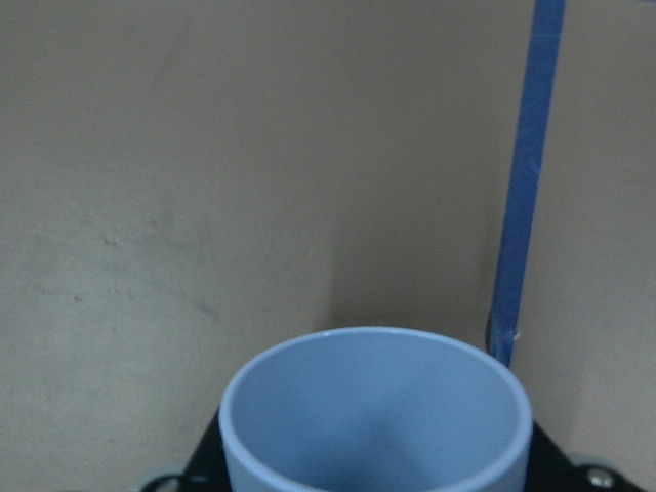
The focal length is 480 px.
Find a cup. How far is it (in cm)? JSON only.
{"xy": [376, 425], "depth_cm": 15.8}
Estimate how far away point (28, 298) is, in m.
0.18
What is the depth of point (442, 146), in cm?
16.2
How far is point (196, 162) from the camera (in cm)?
16.7
